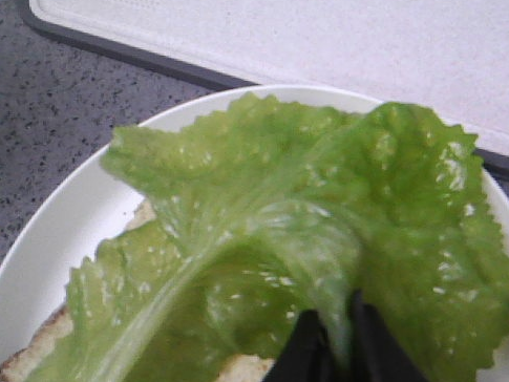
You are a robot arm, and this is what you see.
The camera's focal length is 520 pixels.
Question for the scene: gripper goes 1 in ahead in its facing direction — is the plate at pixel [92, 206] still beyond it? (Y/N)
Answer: Y
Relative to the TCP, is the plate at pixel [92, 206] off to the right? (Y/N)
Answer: N
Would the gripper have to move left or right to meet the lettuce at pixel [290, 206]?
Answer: left
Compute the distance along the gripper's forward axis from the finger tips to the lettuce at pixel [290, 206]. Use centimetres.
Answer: approx. 2.2 cm
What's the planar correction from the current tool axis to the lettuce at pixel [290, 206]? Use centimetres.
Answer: 1.3 cm left; 2.6 cm up
